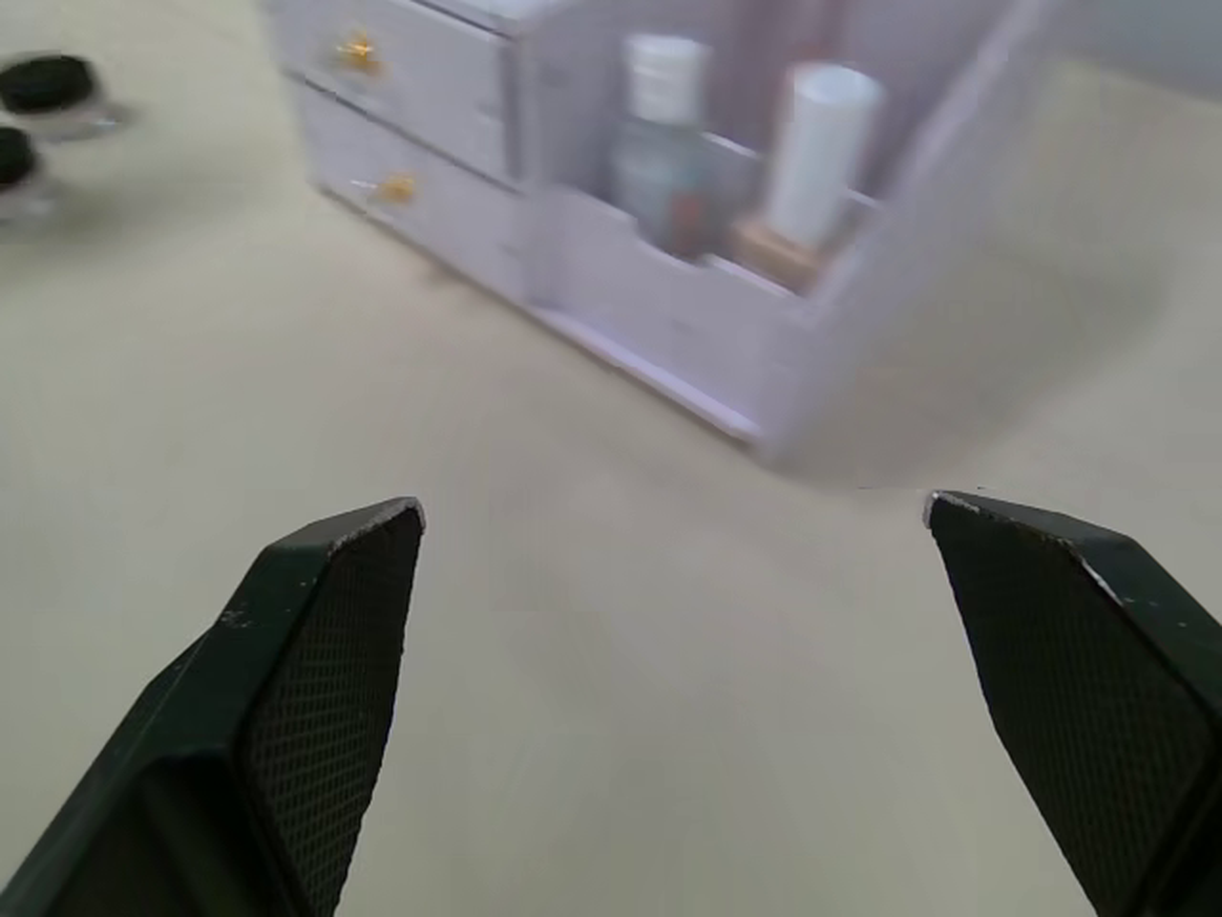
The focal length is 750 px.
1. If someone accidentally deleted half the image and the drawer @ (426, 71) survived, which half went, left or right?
right
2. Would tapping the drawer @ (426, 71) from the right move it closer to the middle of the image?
no
